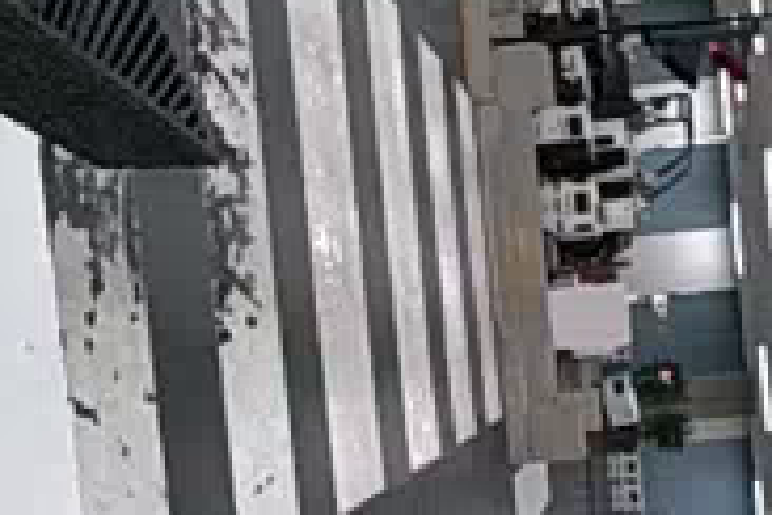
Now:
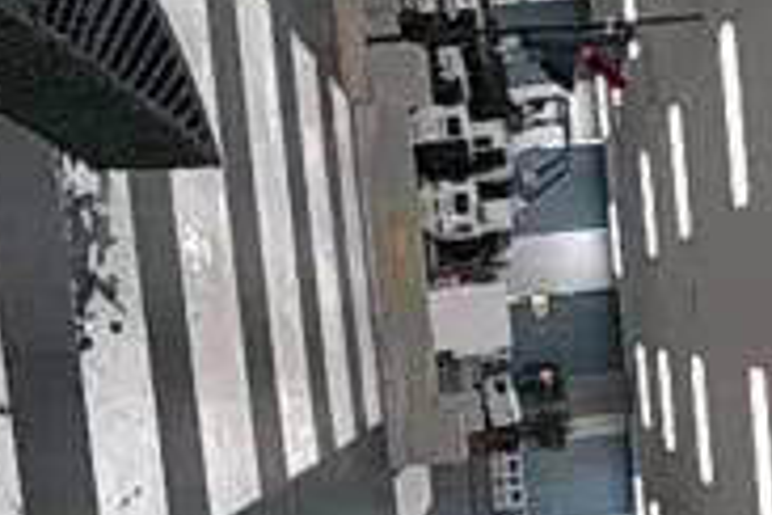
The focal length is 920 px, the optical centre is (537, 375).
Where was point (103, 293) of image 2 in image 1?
[240, 289]
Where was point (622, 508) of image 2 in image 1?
[742, 513]
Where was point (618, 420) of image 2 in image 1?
[737, 422]
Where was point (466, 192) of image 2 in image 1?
[586, 191]
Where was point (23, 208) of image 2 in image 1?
[169, 208]
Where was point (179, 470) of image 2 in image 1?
[308, 461]
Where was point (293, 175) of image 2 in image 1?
[418, 176]
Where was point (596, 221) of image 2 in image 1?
[718, 220]
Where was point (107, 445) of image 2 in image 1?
[242, 434]
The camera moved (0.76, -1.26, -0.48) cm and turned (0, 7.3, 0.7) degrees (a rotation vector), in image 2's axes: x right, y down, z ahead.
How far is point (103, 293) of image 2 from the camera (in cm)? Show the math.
In image 1: (240, 289)
Lens distortion: small
Without the rotation = (240, 289) rotated by (0, -7.3, -0.7) degrees = (103, 289)
Disparity in y = 289 - 293 = -4 px, too small to triangulate
Depth ≈ 243.9 cm
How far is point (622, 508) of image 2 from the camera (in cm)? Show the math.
In image 1: (742, 513)
Lens distortion: small
Without the rotation = (742, 513) rotated by (0, -7.3, -0.7) degrees = (623, 508)
Disparity in x = 623 - 622 = 1 px, too small to triangulate
Depth ≈ 1424.5 cm
